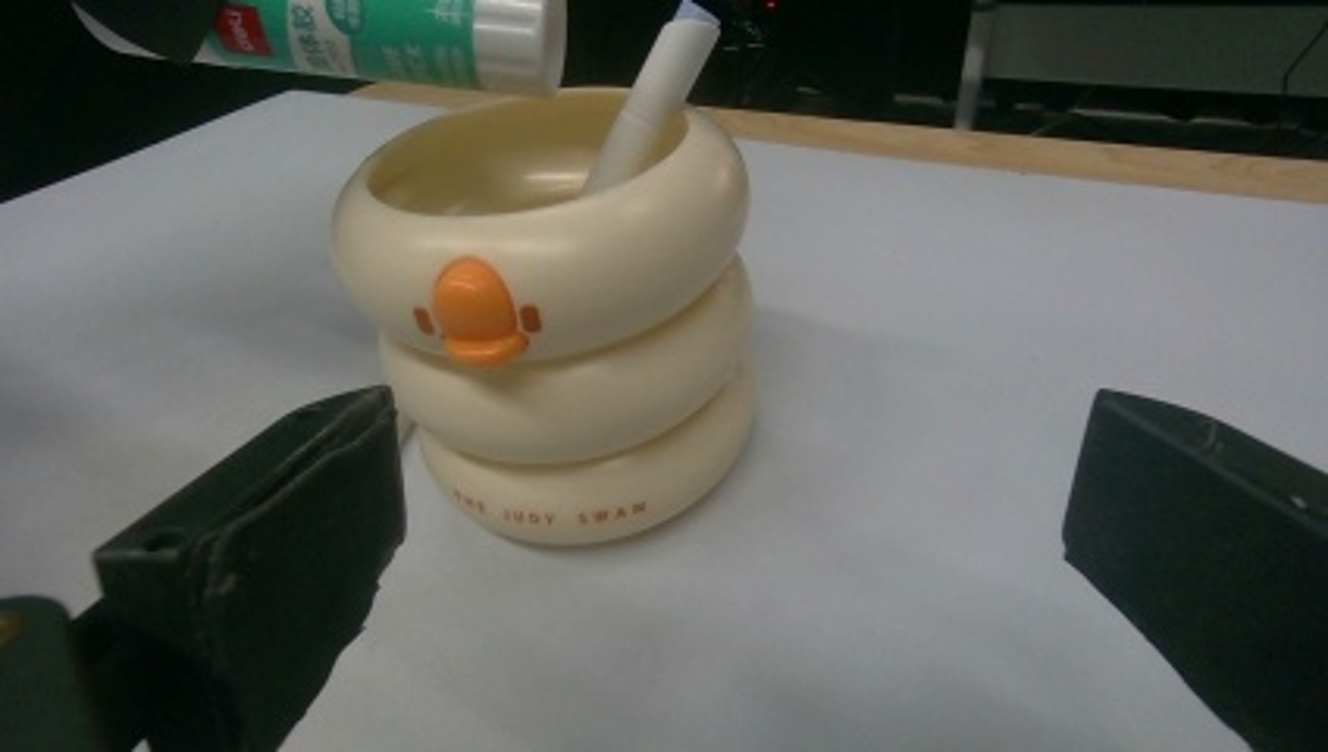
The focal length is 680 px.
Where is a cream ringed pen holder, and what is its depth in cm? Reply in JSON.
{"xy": [555, 302], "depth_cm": 13.4}
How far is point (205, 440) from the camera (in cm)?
24.6
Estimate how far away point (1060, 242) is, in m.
0.28
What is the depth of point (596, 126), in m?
0.20
